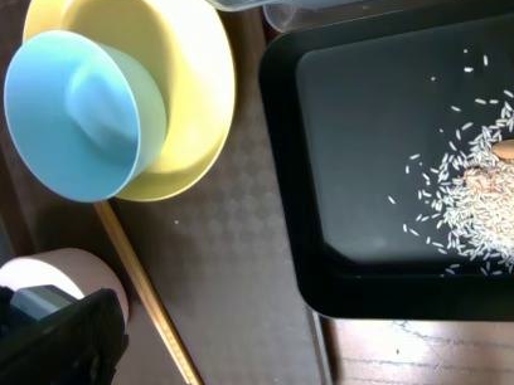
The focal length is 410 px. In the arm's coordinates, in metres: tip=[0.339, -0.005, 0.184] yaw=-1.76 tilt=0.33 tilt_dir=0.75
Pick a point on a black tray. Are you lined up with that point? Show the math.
Black tray: at (357, 103)
Going straight down, the gripper lands at: (397, 163)
Offset right in the image ≈ -0.029 m
Offset up in the image ≈ 0.039 m
Image right, in the arm's axes = (cos(yaw), sin(yaw)) = (cos(-1.76), sin(-1.76)) = (-0.188, -0.982)
Image up, in the arm's axes = (-sin(yaw), cos(yaw)) = (0.982, -0.188)
Move = offset right · image right + offset up · image up = -0.029 · (-0.188, -0.982) + 0.039 · (0.982, -0.188) = (0.044, 0.021) m
Goal = tip + move = (0.339, -0.005) + (0.044, 0.021) = (0.383, 0.016) m
Length of the move = √(0.044² + 0.021²) = 0.049 m
Lined up (within 0.02 m)? 0.049 ≥ 0.02, so no
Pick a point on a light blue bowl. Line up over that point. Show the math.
Light blue bowl: at (83, 101)
Going straight down, the gripper lands at: (397, 163)
Offset right in the image ≈ -0.254 m
Offset up in the image ≈ 0.038 m
Image right, in the arm's axes = (cos(yaw), sin(yaw)) = (cos(-1.76), sin(-1.76)) = (-0.188, -0.982)
Image up, in the arm's axes = (-sin(yaw), cos(yaw)) = (0.982, -0.188)
Move = offset right · image right + offset up · image up = -0.254 · (-0.188, -0.982) + 0.038 · (0.982, -0.188) = (0.085, 0.242) m
Goal = tip + move = (0.339, -0.005) + (0.085, 0.242) = (0.424, 0.237) m
Length of the move = √(0.085² + 0.242²) = 0.256 m
Lined up to begin with (within 0.02 m)? 0.256 ≥ 0.02, so no
